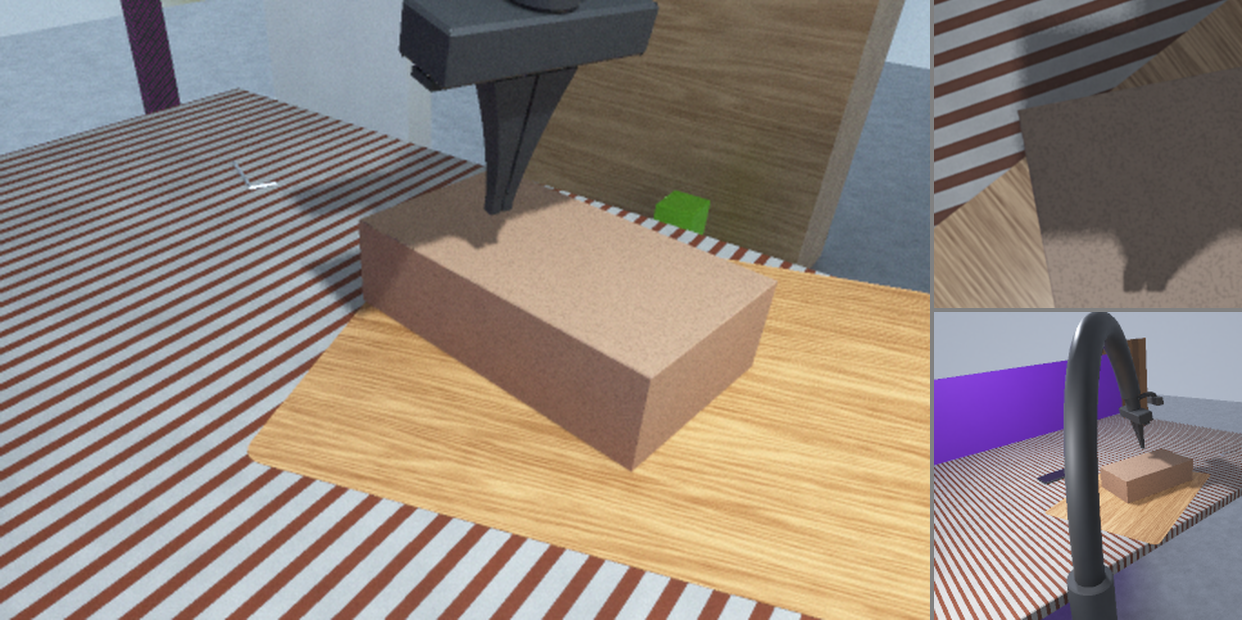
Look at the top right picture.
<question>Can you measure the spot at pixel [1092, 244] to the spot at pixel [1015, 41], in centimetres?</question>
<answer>About 14.9 cm</answer>
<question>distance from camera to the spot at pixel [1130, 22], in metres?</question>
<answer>About 0.243 m</answer>
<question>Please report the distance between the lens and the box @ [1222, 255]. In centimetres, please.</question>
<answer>About 15.3 cm</answer>
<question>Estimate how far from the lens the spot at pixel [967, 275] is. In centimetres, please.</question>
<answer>About 22.6 cm</answer>
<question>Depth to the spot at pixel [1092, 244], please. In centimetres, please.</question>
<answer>About 15.7 cm</answer>
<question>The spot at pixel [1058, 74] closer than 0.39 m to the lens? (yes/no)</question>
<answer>Yes</answer>
